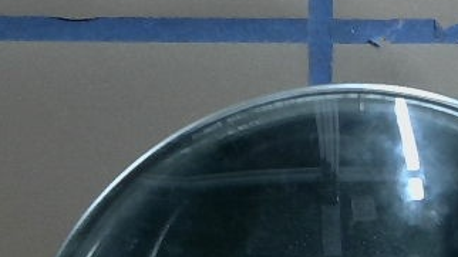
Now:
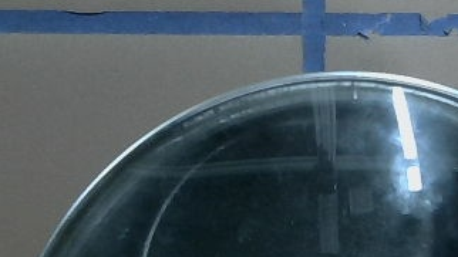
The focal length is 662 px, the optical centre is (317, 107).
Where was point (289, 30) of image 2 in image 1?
[294, 37]
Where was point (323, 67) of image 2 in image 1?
[331, 77]
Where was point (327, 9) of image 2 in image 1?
[335, 14]
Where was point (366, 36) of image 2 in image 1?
[376, 43]
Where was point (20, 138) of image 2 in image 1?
[5, 154]
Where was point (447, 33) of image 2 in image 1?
out of view
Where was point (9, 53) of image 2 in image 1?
out of view
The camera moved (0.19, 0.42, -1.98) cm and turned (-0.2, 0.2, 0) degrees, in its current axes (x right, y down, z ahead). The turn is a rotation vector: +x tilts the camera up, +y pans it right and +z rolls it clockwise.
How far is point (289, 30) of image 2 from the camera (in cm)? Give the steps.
Same point in image 1: (294, 37)
Lens distortion: small
Corrected for the turn = (294, 37) rotated by (0.2, -0.2, 0) degrees = (292, 35)
Parallax in y = 35 - 30 = 5 px, too small to triangulate
Estimated depth ~ 28.6 cm
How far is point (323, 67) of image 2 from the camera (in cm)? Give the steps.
Same point in image 1: (331, 77)
Lens distortion: small
Corrected for the turn = (331, 77) rotated by (0.2, -0.2, 0) degrees = (329, 75)
Parallax in y = 75 - 67 = 8 px, too small to triangulate
Estimated depth ~ 28.6 cm
